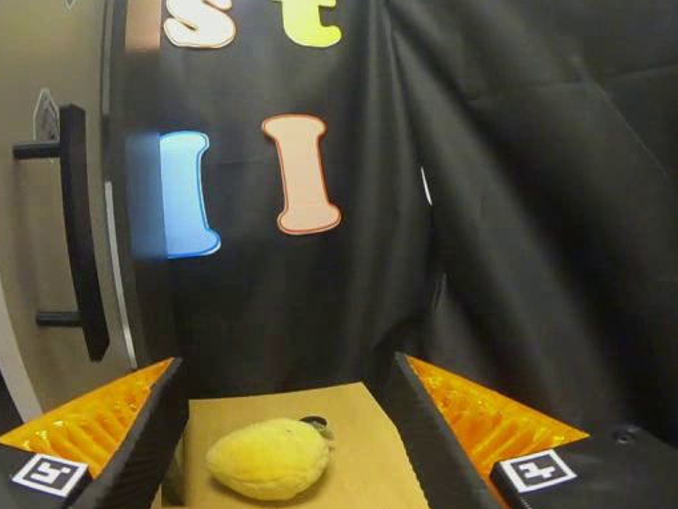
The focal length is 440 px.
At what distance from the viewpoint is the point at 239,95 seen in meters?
0.937

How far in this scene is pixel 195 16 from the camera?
88.0cm

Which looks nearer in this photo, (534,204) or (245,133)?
(534,204)

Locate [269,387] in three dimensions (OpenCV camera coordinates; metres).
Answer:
(-0.160, 0.378, 1.008)

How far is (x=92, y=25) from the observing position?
274 millimetres

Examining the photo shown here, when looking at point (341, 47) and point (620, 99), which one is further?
point (341, 47)

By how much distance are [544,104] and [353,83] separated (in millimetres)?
555

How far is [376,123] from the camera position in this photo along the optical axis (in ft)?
3.590

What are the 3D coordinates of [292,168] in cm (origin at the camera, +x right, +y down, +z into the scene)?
(-10.9, -23.0, 98.8)

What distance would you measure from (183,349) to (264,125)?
0.628m

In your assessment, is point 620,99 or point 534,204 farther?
point 534,204

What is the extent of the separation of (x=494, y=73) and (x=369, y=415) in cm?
87.0

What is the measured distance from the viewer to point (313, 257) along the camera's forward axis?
102.7 cm

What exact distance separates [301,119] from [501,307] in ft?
2.258

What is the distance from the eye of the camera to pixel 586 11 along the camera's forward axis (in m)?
0.576

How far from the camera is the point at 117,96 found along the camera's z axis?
341 mm

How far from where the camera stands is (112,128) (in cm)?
34.7

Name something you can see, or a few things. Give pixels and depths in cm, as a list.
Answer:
- yellow plush toy (268, 461): 57.8 cm
